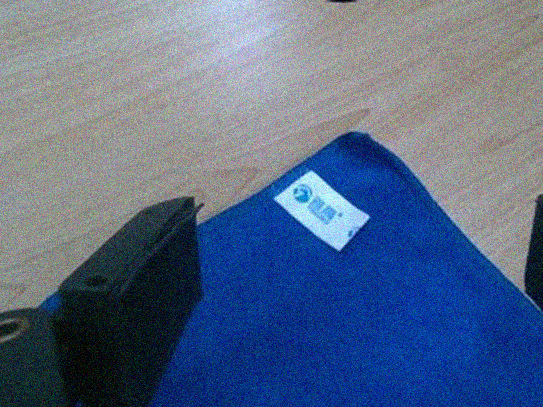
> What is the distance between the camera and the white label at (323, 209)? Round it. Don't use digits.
Eighteen centimetres
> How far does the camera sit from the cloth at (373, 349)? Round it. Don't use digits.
Sixteen centimetres
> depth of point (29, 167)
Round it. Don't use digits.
Nineteen centimetres
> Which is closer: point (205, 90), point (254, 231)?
Point (254, 231)
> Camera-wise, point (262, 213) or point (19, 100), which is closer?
Point (262, 213)
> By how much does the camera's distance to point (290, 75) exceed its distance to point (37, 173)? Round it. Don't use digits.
Four centimetres
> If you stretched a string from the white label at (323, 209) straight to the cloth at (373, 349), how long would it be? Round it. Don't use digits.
Six centimetres
